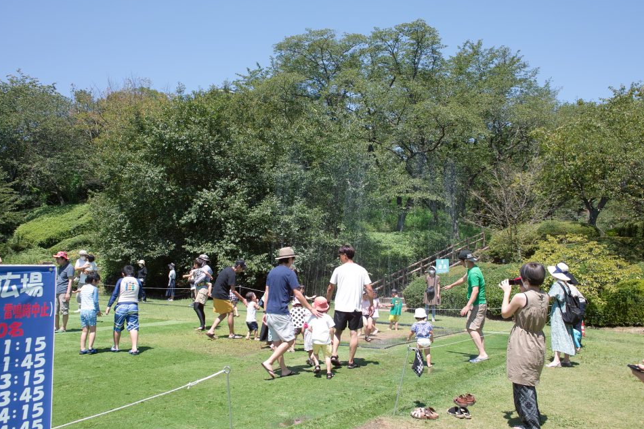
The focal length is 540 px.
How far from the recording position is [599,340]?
11.6 meters

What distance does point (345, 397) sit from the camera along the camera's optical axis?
20.8 feet

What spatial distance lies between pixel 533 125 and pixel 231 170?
18184 millimetres

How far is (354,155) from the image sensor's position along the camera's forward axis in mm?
24216

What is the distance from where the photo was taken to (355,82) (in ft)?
95.8

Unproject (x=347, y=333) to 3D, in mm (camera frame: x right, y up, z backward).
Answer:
(555, -2555, -11579)

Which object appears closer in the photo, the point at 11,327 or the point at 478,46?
the point at 11,327

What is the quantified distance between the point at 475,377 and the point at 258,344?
409 centimetres

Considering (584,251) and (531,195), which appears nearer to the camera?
(584,251)

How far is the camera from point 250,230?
75.2 feet

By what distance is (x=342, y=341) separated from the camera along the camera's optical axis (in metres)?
10.4

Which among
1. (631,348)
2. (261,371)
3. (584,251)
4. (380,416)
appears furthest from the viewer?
(584,251)

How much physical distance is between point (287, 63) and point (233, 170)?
12.0 m

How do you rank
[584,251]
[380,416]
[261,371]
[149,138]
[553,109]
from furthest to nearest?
[553,109] → [149,138] → [584,251] → [261,371] → [380,416]

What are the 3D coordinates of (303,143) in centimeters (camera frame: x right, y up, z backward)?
(-84, 318, -2389)

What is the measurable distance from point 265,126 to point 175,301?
10.4 metres

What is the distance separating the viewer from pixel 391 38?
33.1 m

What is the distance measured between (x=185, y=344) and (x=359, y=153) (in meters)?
15.9

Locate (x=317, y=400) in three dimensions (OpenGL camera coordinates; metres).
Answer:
(-0.05, -2.15, -6.21)

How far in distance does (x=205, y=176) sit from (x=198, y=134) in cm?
208

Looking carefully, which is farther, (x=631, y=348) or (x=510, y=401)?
(x=631, y=348)

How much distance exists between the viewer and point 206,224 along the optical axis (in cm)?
2371

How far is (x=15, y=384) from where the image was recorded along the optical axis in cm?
366
